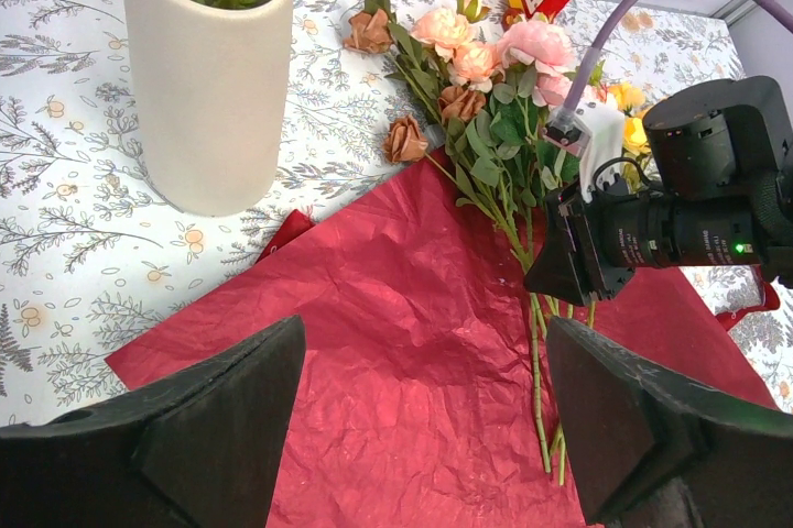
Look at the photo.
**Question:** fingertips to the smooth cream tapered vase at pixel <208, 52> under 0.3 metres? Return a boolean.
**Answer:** True

